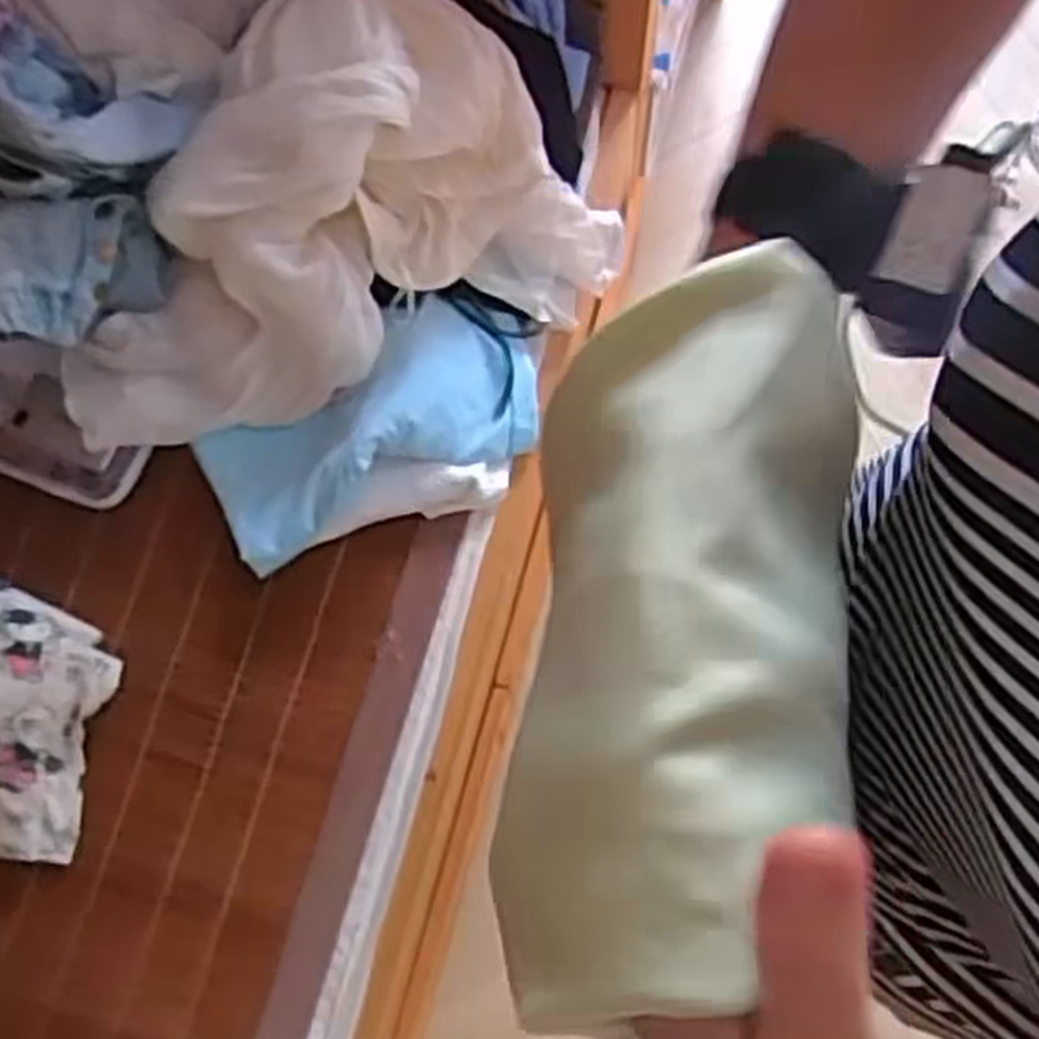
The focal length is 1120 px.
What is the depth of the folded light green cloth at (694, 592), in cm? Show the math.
Edge pixels: (709, 258), (699, 1019)
True span ≈ 18.2 cm
Span in pixels = sqrt((709 - 699)^2 + (1019 - 258)^2) = 761 px
Distance from the camera = focal length * true span / span in pixels = 1120 * 18.2 / 761 = 26.8 cm
